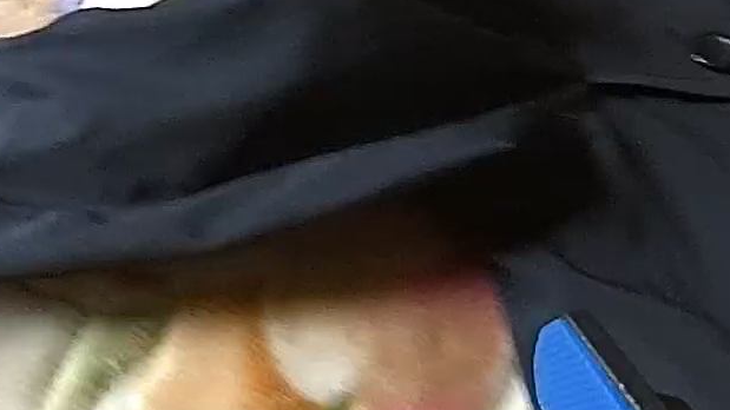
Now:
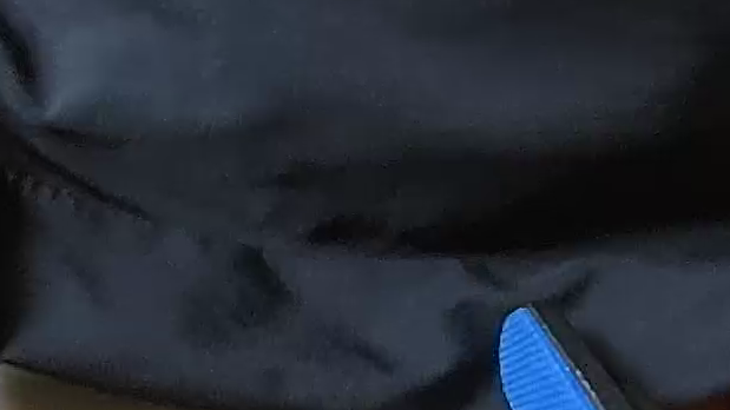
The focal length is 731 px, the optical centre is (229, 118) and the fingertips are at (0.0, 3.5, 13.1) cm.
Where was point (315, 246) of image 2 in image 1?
[131, 203]
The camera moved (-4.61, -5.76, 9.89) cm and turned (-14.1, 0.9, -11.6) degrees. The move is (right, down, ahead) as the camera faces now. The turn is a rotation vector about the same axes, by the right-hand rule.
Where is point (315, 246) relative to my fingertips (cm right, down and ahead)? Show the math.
Same point in image 1: (131, 203)
Lens distortion: small
Without the rotation = (131, 203) rotated by (14.1, -0.9, 11.6) degrees = (122, 1)
Shift in y = 1 − 246 = -245 px
Pixels from centre = 1 − 118 = -117 px
Depth = (focal length × move down − pixels from centre × move ahead) ÷ shift = (731 × (-5.76) − (-117) × 9.89) ÷ (-245) = (-4210.56 − (-1157.13)) ÷ (-245) = -3053.43 ÷ (-245) = 12.5 cm
Right of the camera = (x − centre x) × depth ÷ focal length = (315 − 229) × 12.5 ÷ 731 = 1.5 cm
Down from the camera = (y − centre y) × depth ÷ focal length = (246 − 118) × 12.5 ÷ 731 = 2.2 cm
From the fingertips = (right, down, depth) − fingertips = (1.5, 2.2, 12.5) − (0.0, 3.5, 13.1) = (1.5, -1.3, -0.6) cm
Between the fingers? maybe
